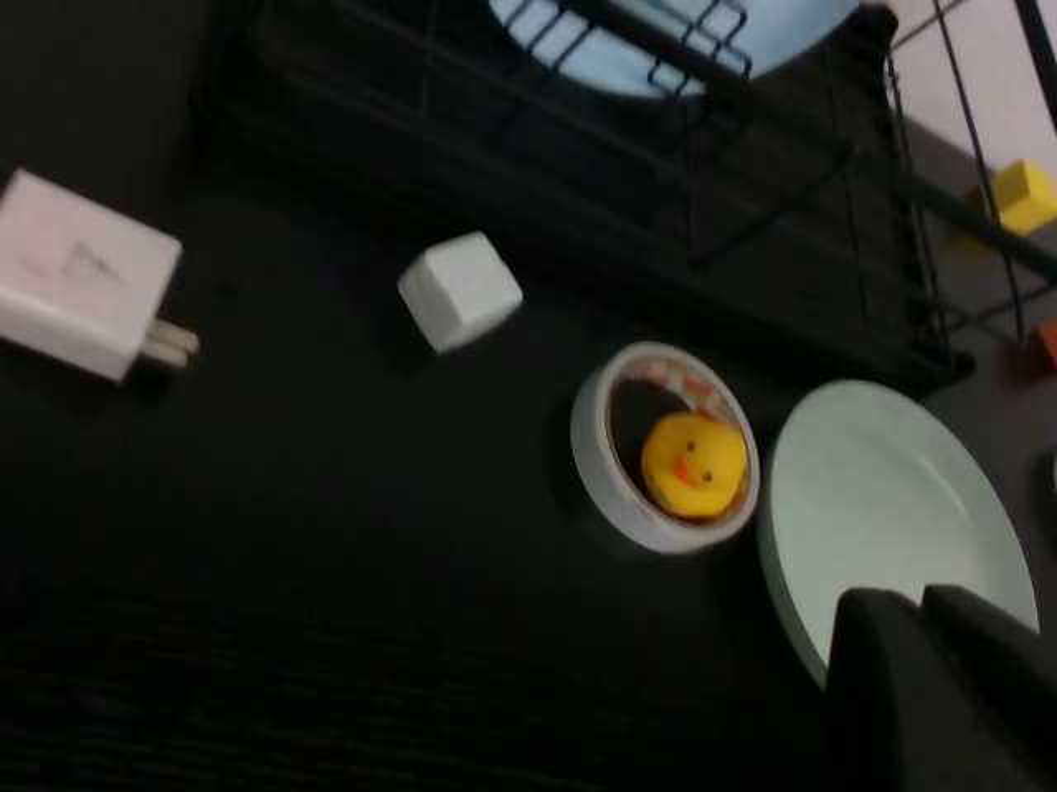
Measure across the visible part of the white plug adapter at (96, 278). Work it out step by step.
Actual span ≈ 4.9 cm
Endpoints: (61, 359), (124, 217)
Span in pixels = √((124 − 61)² + (359 − 217)²) = 155 px
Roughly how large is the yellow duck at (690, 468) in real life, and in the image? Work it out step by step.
Actual span ≈ 4.5 cm
Endpoints: (674, 515), (710, 417)
Span in pixels = √((710 − 674)² + (515 − 417)²) = 104 px
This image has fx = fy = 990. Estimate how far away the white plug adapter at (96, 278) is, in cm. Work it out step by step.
Depth = focal length × actual span / span in pixels = 990 × 4.9 / 155 = 31.3 cm
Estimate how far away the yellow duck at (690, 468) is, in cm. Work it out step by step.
Depth = focal length × actual span / span in pixels = 990 × 4.5 / 104 = 42.8 cm
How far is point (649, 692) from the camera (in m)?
0.40
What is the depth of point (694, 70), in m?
0.36
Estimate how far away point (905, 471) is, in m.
0.55
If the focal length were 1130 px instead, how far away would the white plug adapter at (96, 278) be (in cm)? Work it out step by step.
Depth = focal length × actual span / span in pixels = 1130 × 4.9 / 155 = 35.7 cm
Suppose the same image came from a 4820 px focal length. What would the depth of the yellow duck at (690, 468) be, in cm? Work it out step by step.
Depth = focal length × actual span / span in pixels = 4820 × 4.5 / 104 = 208.6 cm
